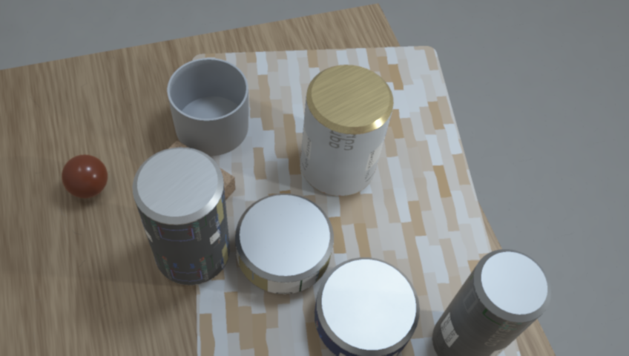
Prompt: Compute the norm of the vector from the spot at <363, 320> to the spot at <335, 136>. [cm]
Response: 15.0

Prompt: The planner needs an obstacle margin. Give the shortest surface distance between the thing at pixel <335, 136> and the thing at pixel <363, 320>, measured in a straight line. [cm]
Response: 7.6

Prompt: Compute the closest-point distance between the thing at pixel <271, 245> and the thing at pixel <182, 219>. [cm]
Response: 0.5

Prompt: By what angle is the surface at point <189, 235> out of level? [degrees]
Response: 90

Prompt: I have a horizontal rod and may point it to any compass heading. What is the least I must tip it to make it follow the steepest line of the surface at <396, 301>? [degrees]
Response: 0

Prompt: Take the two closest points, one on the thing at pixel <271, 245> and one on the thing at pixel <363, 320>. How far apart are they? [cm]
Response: 0.7

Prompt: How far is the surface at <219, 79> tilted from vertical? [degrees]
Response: 1

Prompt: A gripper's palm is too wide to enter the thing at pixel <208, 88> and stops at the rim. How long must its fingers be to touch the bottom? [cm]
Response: 5.5

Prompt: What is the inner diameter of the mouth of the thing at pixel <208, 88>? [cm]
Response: 7.0

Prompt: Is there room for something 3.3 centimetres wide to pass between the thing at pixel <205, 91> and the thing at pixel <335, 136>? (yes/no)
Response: Yes.

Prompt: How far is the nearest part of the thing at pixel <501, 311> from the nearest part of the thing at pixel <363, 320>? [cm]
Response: 1.7

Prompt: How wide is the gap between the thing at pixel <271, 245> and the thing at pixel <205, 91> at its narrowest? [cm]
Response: 7.6

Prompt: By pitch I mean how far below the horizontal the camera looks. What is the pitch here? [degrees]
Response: 58

